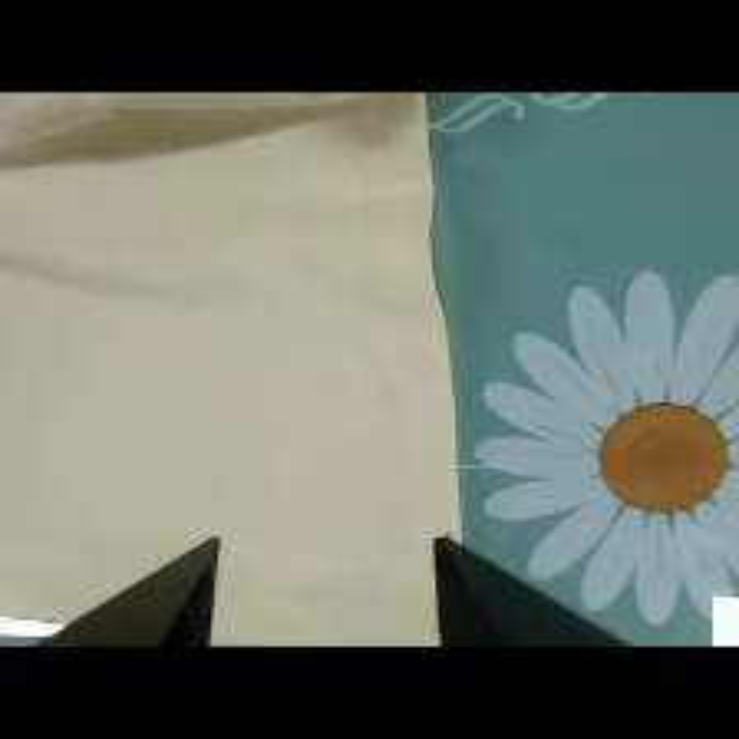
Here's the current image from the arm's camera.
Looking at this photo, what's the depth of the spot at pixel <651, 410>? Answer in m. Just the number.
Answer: 0.243
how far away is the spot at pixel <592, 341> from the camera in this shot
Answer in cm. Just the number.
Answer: 24.5
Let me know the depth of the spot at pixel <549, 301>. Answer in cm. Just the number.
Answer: 24.5
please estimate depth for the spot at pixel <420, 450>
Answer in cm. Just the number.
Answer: 27.3
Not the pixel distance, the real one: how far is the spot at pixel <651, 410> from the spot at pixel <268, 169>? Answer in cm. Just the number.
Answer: 15.0
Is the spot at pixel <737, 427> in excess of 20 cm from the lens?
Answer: Yes.
